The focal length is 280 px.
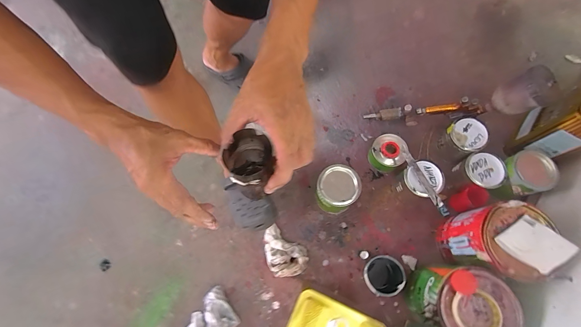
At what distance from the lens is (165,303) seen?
2.518ft

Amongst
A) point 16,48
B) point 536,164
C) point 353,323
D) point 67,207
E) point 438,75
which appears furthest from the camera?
point 438,75

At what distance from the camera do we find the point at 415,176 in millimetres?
729

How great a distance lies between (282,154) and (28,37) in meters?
0.327

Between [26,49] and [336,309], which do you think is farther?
[336,309]

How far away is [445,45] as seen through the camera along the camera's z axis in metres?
1.014

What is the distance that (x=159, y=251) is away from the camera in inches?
31.72

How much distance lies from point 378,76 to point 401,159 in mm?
337

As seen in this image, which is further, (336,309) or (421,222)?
(421,222)

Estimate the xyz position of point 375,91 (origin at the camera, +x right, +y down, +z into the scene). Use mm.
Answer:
(296, -249, 961)

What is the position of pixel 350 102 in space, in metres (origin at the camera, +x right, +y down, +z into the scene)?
(0.206, -0.210, 0.947)

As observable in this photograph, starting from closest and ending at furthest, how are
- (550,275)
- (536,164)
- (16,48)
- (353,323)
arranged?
(16,48) → (353,323) → (550,275) → (536,164)

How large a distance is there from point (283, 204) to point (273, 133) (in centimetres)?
56.6

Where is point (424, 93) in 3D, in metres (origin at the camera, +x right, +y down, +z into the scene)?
(0.451, -0.237, 0.928)

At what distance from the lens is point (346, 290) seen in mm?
763

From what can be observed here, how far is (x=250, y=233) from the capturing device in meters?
0.806

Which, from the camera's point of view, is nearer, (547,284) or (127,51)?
(127,51)

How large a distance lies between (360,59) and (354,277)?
29.85 inches

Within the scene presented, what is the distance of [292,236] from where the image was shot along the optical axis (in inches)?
31.76

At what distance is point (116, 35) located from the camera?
37.8 centimetres

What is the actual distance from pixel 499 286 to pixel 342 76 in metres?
0.756

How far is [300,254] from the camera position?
77.2cm

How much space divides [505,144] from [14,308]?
153.9 cm
